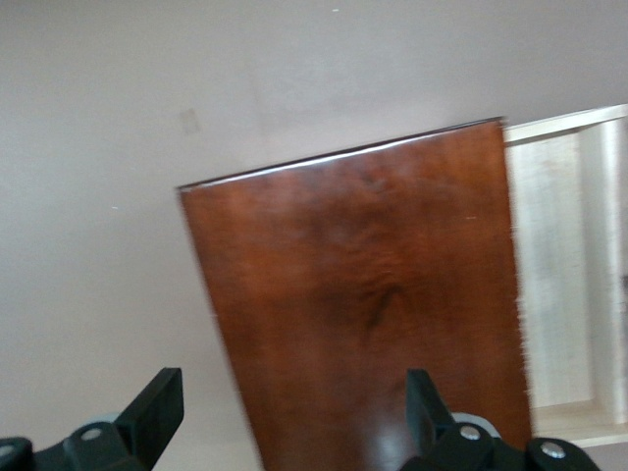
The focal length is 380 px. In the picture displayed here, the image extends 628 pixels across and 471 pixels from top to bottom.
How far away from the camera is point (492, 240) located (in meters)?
0.293

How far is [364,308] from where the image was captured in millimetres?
316

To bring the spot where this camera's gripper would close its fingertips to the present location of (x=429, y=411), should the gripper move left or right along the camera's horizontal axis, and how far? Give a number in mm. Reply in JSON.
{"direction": "right", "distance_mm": 45}

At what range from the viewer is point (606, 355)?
1.250 ft

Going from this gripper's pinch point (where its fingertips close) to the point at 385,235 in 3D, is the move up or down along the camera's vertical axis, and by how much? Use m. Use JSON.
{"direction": "up", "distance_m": 0.065}

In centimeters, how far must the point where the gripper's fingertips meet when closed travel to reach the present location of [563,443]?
10.0

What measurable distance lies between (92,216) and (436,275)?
48.5 centimetres

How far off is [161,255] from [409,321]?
384 mm

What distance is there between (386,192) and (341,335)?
126 millimetres

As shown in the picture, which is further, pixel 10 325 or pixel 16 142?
pixel 10 325

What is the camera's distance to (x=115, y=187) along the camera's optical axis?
52.9 cm

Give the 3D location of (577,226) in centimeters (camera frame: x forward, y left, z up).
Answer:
(37.4, -25.8, 1.3)

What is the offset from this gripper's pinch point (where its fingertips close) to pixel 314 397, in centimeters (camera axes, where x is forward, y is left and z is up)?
(17.8, -0.8, -8.1)

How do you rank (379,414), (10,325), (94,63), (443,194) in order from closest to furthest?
(443,194), (379,414), (94,63), (10,325)

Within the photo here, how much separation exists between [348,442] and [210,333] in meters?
0.297

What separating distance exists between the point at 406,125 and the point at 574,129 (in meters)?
0.185

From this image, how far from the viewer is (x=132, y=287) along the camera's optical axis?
56.5 centimetres

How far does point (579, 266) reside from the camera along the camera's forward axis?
0.384m

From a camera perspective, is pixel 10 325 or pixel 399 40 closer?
pixel 399 40

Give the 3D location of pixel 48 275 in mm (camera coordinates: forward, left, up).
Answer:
(573, 408, -54)

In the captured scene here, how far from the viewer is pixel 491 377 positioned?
0.323 metres

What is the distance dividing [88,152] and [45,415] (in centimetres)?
45.9

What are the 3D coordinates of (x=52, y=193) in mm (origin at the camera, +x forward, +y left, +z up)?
(540, 379, 66)

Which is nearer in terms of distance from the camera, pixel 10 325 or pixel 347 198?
pixel 347 198

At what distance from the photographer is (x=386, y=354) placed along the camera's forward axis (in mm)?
325

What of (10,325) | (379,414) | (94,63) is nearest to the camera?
(379,414)

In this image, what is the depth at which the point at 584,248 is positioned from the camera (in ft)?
1.237
